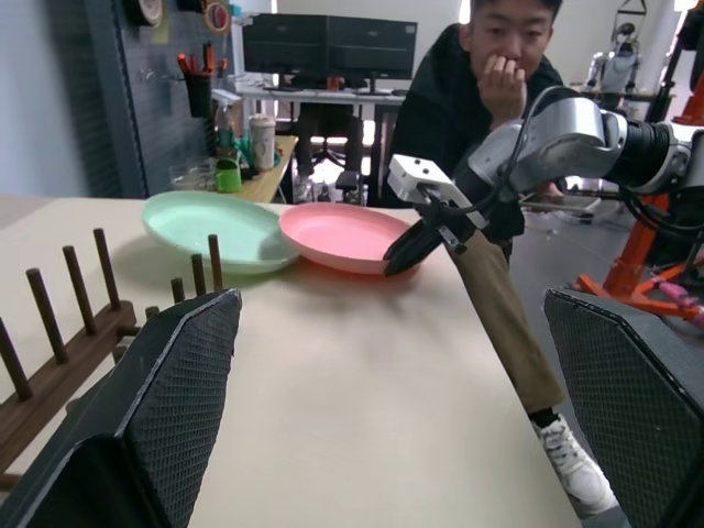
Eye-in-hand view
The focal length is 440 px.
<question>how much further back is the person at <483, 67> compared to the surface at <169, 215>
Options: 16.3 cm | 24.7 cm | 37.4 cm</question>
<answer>24.7 cm</answer>
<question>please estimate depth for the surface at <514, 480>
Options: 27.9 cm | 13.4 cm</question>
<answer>27.9 cm</answer>
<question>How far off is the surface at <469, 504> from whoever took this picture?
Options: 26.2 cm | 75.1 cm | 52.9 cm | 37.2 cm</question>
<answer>26.2 cm</answer>
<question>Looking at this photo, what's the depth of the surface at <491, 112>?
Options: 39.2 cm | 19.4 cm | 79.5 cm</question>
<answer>79.5 cm</answer>
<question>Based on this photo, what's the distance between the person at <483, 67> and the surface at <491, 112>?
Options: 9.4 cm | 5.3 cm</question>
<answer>9.4 cm</answer>
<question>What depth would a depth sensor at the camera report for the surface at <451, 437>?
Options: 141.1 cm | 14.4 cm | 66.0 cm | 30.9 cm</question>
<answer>30.9 cm</answer>
